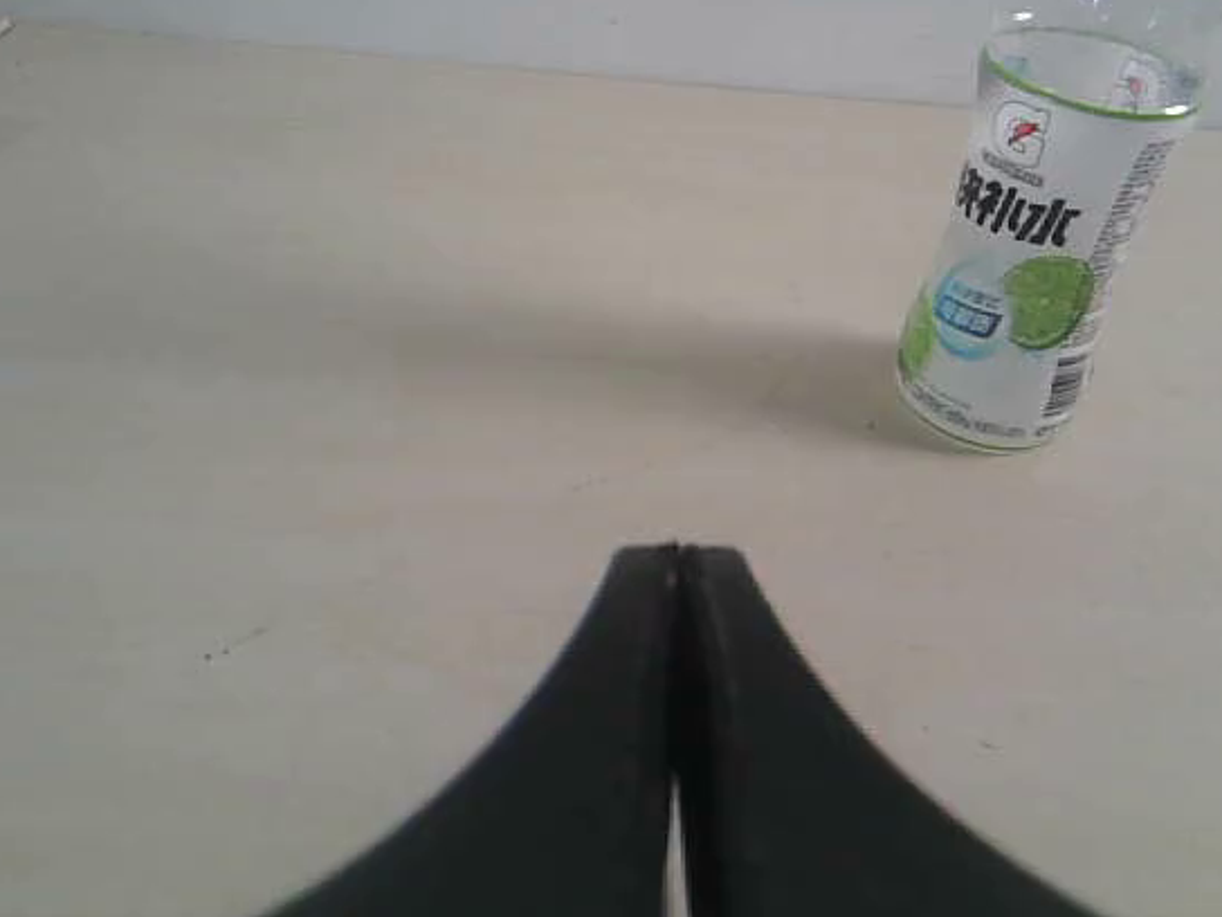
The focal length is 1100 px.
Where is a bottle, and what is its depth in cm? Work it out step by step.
Location: (1043, 248)
Endpoints: (977, 110), (1167, 164)
Span in the image = sqrt((1167 - 977)**2 + (164 - 110)**2) = 198 px
Physical span ~ 5.8 cm
Depth = focal length * physical span / span in the image = 1100 * 5.8 / 198 = 32.2 cm
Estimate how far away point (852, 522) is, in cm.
37.2
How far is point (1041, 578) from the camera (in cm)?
36.0
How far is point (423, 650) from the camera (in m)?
0.314
